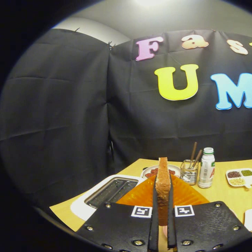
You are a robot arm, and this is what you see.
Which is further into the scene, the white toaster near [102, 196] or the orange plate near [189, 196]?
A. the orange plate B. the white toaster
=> B
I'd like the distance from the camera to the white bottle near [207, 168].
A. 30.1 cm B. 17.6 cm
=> A
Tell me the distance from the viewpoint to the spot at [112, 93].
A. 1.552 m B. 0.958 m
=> B
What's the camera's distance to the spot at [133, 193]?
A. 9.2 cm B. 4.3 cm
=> A
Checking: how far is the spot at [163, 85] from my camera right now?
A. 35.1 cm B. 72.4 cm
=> B
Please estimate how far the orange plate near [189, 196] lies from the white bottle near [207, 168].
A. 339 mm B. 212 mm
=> A
